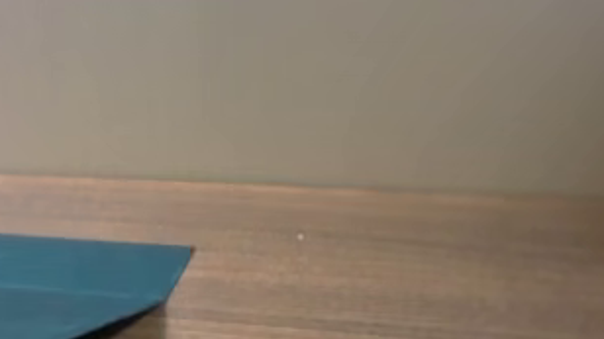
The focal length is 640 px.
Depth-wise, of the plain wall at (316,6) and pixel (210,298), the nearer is pixel (210,298).
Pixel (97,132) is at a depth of 65.5 centimetres.
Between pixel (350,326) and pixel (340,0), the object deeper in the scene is pixel (340,0).
